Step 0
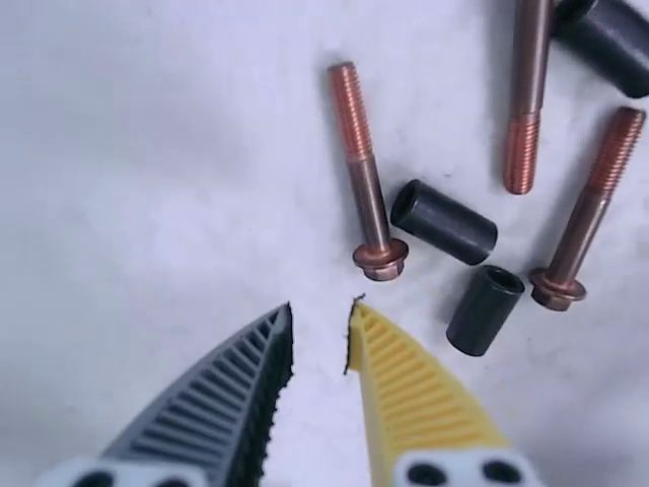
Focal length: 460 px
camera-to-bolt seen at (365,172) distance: 151 millimetres.
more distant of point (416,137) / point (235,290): Point (235,290).
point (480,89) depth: 148 millimetres.
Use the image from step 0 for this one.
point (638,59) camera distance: 128 millimetres.
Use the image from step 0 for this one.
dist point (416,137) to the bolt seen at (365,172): 22 millimetres.
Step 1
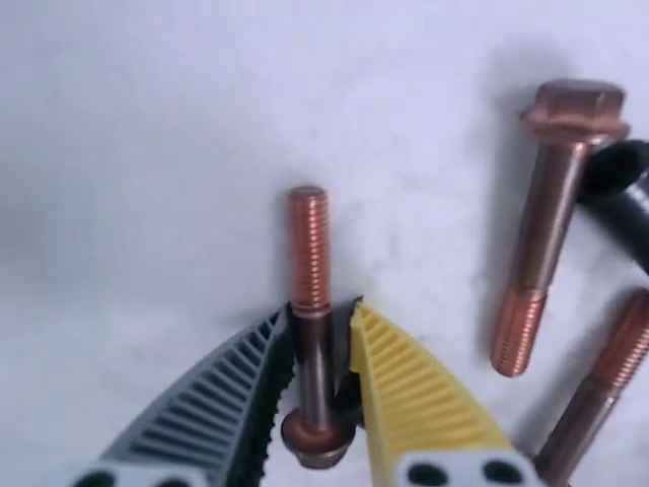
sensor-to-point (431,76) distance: 100 millimetres.
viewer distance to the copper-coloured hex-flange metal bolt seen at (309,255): 106 millimetres.
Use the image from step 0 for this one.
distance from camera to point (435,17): 139 millimetres.
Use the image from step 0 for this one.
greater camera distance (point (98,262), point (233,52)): Point (98,262).
